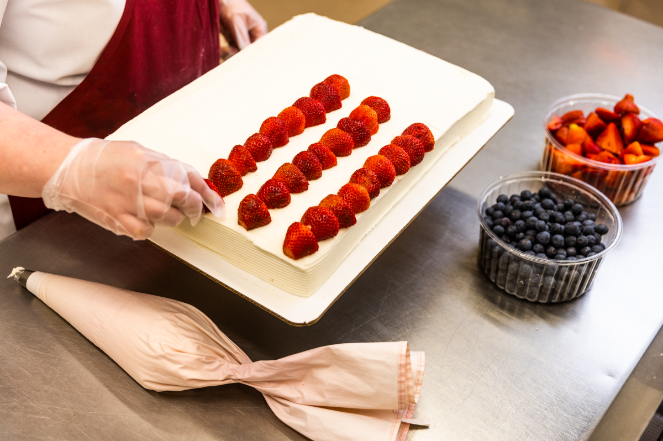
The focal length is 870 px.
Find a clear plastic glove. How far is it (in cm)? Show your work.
Pixel: (128, 188)
Edge pixels: (51, 176), (222, 201)
Apparent size = √((222 − 51)² + (201 − 176)²) = 173 px
True size ≈ 16.0 cm
Depth = focal length × true size ÷ apparent size = 870 × 16.0 ÷ 173 = 80.5 cm
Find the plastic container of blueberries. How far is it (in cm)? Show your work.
Pixel: (540, 268)
Edge pixels: (498, 285), (597, 190)
Apparent size = √((597 − 498)² + (285 − 190)²) = 137 px
True size ≈ 15.5 cm
Depth = focal length × true size ÷ apparent size = 870 × 15.5 ÷ 137 = 98.4 cm
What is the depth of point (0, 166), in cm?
81.1
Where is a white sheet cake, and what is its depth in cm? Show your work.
Pixel: (278, 88)
Edge pixels: (175, 229), (464, 69)
Apparent size = √((464 − 175)² + (229 − 69)²) = 330 px
True size ≈ 37.9 cm
Depth = focal length × true size ÷ apparent size = 870 × 37.9 ÷ 330 = 99.9 cm
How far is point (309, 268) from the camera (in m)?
0.839
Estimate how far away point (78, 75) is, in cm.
100.0
